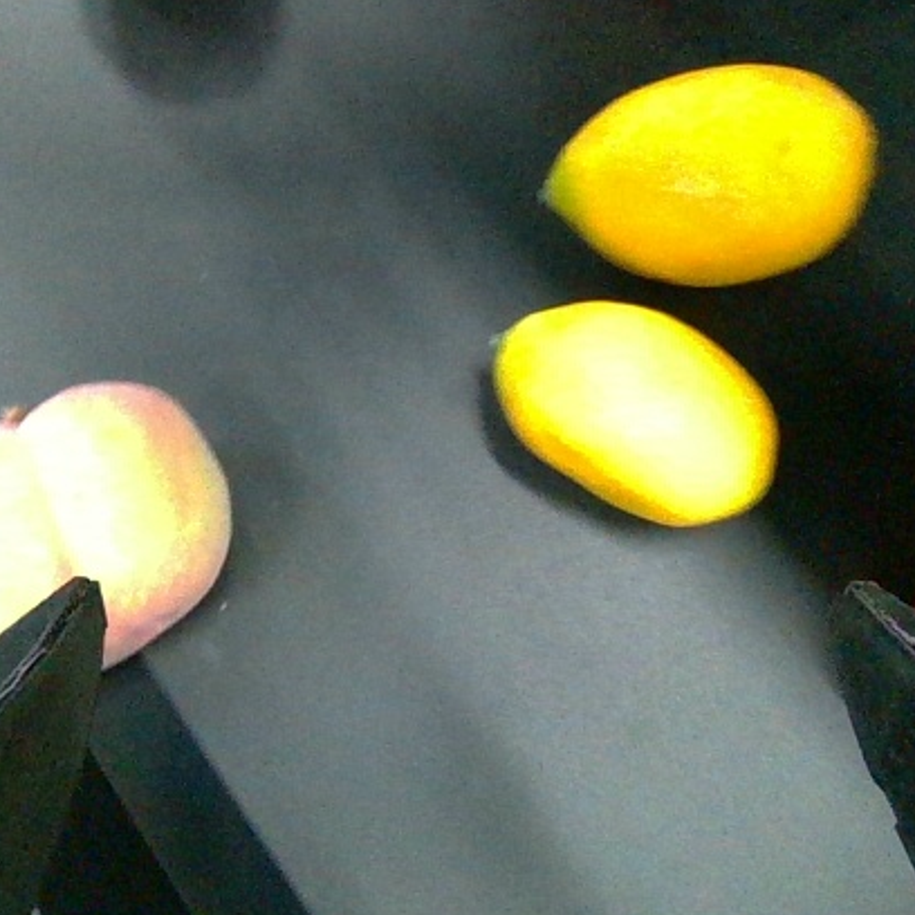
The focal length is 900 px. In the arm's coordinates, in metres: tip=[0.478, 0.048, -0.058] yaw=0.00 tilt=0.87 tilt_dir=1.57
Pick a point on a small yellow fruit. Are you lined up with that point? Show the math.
Small yellow fruit: at (615, 391)
Where the gripper would land if lowered vertically: (408, 692)
Error right in the image ≈ 0.055 m
Error up in the image ≈ 0.079 m
Image right, in the arm's axes = (cos(yaw), sin(yaw)) = (cos(0.00), sin(0.00)) = (1.000, 0.000)
Image up, in the arm's axes = (-sin(yaw), cos(yaw)) = (0.000, 1.000)
Move = error right × image right + error up × image up = 0.055 × (1.000, 0.000) + 0.079 × (0.000, 1.000) = (0.055, 0.079) m
Goal = tip + move = (0.478, 0.048) + (0.055, 0.079) = (0.533, 0.127) m
Length of the move = √(0.055² + 0.079²) = 0.096 m
Lined up (within 0.02 m)? 0.096 ≥ 0.02, so no
